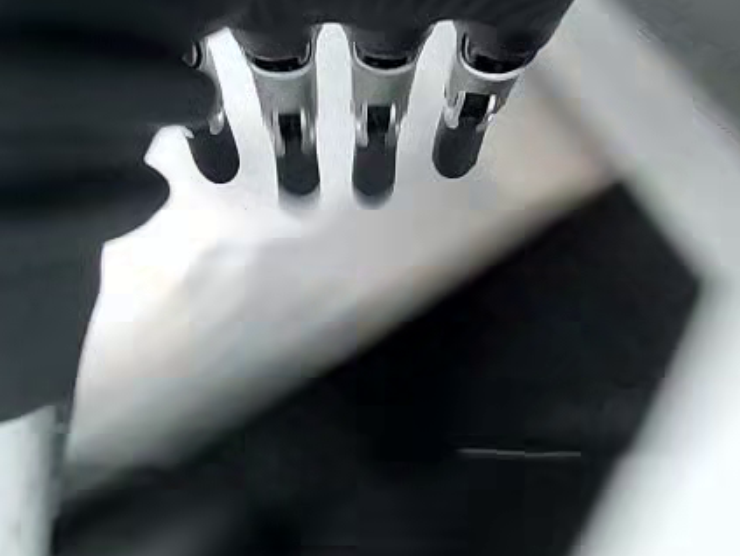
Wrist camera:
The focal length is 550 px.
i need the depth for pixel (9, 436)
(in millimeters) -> about 87 mm
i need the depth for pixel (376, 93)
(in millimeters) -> about 140 mm
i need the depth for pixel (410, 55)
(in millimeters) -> about 119 mm
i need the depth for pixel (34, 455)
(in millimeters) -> about 92 mm
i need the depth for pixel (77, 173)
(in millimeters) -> about 61 mm
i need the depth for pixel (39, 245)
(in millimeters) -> about 64 mm
